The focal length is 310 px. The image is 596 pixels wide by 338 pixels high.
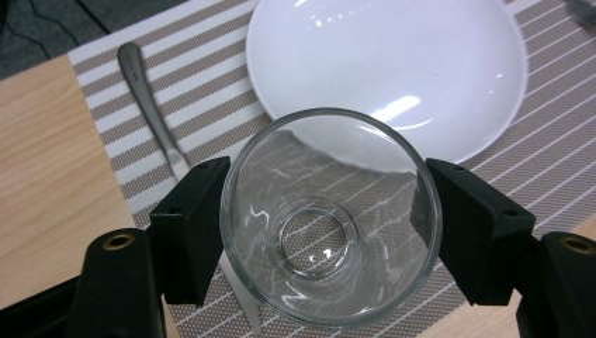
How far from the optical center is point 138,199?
0.690 feet

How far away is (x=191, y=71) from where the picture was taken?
241 millimetres

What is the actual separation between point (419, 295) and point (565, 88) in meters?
0.195

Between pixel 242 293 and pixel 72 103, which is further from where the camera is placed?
pixel 72 103

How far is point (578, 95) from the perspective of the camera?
0.752 ft

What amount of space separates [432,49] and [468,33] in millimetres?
34

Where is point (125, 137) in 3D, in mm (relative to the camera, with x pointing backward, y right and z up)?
(-225, -128, 24)

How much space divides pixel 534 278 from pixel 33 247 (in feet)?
0.879

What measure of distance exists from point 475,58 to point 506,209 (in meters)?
0.208

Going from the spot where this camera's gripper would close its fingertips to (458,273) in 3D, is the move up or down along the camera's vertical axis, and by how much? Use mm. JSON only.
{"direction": "down", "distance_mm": 22}

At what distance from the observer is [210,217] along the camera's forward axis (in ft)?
0.276

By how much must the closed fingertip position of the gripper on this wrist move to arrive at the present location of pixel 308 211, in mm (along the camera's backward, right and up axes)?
(-82, -3, -20)

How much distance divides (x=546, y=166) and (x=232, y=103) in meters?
0.230

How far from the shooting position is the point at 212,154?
0.220 m

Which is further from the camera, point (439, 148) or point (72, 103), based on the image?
point (72, 103)

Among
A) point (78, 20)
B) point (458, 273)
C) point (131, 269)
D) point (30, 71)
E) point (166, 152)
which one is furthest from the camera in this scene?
point (78, 20)

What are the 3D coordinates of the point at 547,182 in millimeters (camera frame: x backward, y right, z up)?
(-209, 172, -9)

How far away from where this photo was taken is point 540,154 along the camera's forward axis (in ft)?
0.707

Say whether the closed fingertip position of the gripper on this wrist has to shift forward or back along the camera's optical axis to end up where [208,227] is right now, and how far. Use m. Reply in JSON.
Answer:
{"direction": "back", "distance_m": 0.030}

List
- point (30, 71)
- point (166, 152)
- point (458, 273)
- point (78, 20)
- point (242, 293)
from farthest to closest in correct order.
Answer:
point (78, 20), point (30, 71), point (166, 152), point (242, 293), point (458, 273)

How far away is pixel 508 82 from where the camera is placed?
22.0 centimetres

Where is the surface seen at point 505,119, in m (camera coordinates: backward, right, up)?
(-0.208, 0.142, 0.035)

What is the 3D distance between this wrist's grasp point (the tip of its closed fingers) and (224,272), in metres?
0.114

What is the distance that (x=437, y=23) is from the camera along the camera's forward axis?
248mm

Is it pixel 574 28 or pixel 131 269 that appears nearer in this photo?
pixel 131 269

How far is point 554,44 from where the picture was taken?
0.244 m

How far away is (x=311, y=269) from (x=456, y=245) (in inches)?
4.52
